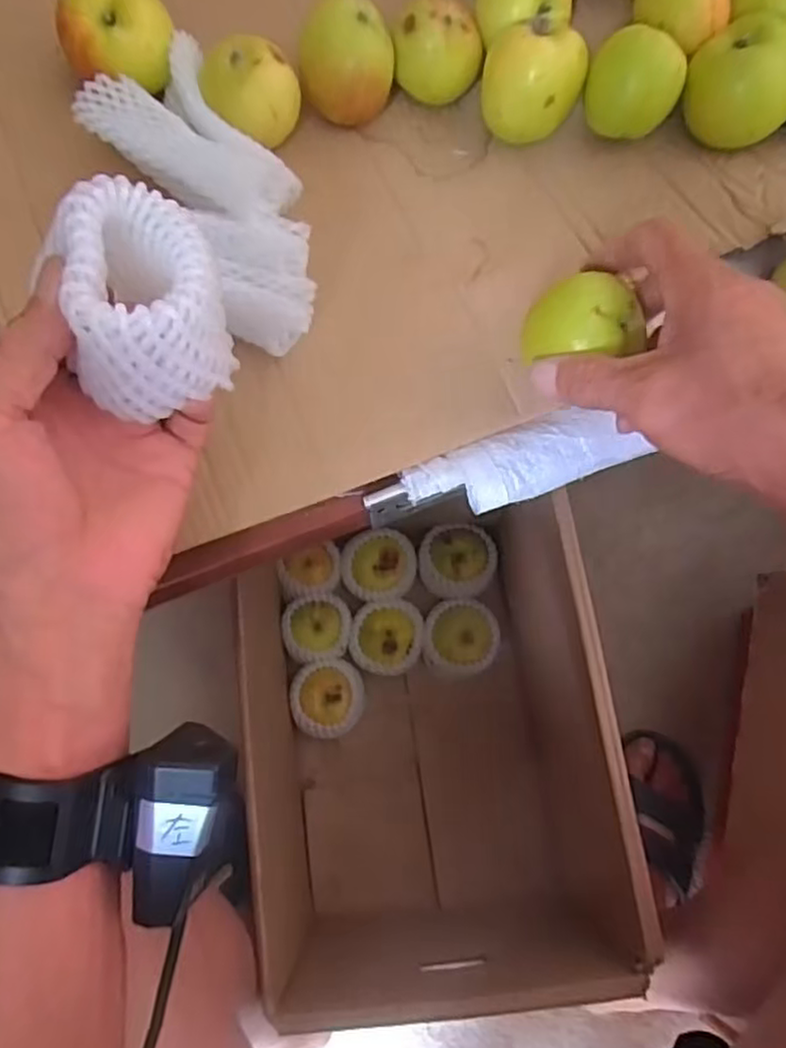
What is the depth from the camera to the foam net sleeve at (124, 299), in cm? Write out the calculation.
Edge pixels: (89, 179), (181, 410)
Physical size across the view ≈ 9.1 cm
Size in the image = √((181 − 89)² + (410 − 179)²) = 249 px
Focal length ≈ 690 px
Distance from the camera = focal length × physical size / size in the image = 690 × 9.1 / 249 = 25.2 cm
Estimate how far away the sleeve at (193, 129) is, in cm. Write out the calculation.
Edge pixels: (172, 36), (296, 202)
Physical size across the view ≈ 12.1 cm
Size in the image = √((296 − 172)² + (202 − 36)²) = 207 px
Distance from the camera = focal length × physical size / size in the image = 690 × 12.1 / 207 = 40.3 cm
